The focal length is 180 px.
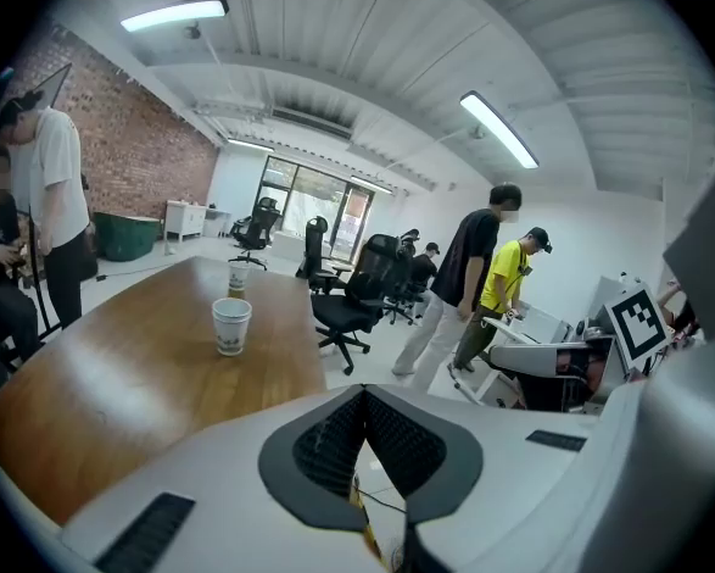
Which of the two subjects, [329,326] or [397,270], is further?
[397,270]

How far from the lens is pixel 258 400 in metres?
0.262

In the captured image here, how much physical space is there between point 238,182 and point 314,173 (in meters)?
2.143

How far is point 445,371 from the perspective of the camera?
1847 millimetres

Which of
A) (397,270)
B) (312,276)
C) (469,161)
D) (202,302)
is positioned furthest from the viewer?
(469,161)

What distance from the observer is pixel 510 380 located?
1.852 meters

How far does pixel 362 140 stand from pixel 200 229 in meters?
4.214

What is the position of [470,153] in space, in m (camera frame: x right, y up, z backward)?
(1.848, 2.217, -2.341)

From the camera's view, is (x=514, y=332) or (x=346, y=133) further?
(x=346, y=133)

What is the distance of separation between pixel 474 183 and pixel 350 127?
2.777 meters

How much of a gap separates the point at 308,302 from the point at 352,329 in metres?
0.652

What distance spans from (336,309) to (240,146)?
5.617m

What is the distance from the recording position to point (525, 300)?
82.02 inches

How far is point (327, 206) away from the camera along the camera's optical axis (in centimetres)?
503.9

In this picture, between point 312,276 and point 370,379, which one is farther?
point 312,276

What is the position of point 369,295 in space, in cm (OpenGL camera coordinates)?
(10.2, -7.6, -153.9)

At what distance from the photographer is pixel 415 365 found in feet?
5.921

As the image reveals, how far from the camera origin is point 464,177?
3237 millimetres

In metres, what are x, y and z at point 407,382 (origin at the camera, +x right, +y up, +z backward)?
(0.449, -0.871, -1.522)

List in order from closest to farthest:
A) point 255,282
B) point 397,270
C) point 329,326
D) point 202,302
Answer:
point 202,302
point 255,282
point 329,326
point 397,270

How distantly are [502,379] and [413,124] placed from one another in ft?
11.852

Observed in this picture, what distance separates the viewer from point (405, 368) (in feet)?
5.043

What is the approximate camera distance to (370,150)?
361.1 centimetres
